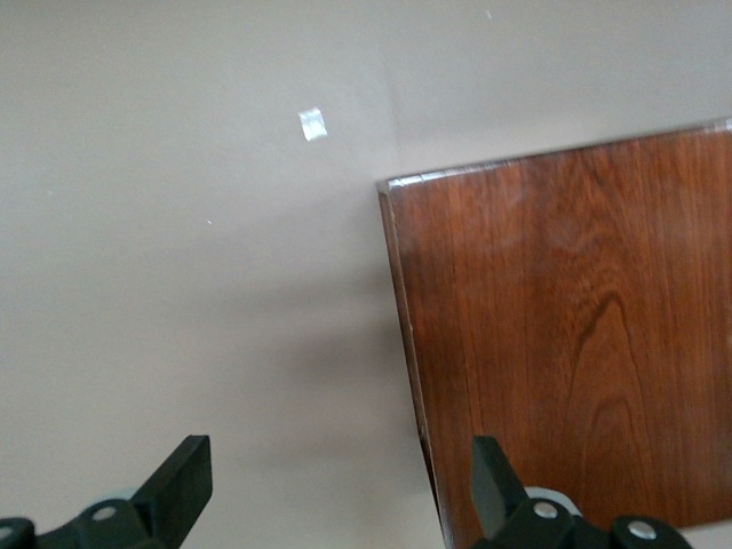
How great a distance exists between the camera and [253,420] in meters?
0.572

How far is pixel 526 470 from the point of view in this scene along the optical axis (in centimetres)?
36.6

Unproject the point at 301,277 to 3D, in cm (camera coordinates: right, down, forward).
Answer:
(-8.2, -0.3, 53.7)

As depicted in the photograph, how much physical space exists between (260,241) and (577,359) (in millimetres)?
360

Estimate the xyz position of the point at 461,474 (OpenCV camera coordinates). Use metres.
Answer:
(0.076, 0.160, 0.364)

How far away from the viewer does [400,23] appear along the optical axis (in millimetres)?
482

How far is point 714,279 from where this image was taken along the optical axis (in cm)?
33.8

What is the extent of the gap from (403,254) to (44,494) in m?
0.605

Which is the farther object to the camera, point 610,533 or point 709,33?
point 709,33

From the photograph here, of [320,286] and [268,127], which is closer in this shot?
[268,127]

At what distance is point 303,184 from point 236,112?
108mm

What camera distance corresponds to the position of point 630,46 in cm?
49.5

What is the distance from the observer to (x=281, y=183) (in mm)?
513

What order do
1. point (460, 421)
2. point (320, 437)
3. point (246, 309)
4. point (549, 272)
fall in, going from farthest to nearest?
point (320, 437) → point (246, 309) → point (460, 421) → point (549, 272)

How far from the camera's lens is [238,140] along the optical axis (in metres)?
0.502

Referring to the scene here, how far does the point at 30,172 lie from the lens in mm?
500

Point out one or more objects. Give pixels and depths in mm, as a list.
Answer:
- box (572, 343): 344 mm

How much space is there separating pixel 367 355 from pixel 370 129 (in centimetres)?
27.2
